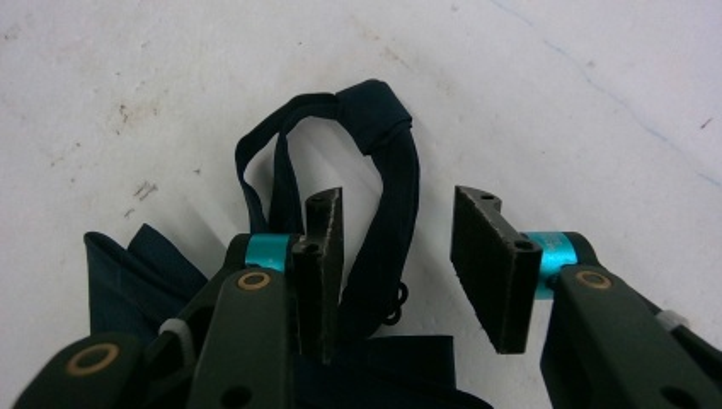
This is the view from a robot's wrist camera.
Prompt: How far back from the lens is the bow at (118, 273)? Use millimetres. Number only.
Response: 99

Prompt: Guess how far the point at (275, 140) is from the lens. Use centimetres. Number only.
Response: 13.0

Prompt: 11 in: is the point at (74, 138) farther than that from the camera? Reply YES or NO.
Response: NO

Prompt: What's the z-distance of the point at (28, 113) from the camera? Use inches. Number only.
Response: 5.8

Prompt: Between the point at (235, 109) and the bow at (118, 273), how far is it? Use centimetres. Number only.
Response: 6.7

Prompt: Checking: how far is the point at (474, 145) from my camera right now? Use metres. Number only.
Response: 0.121

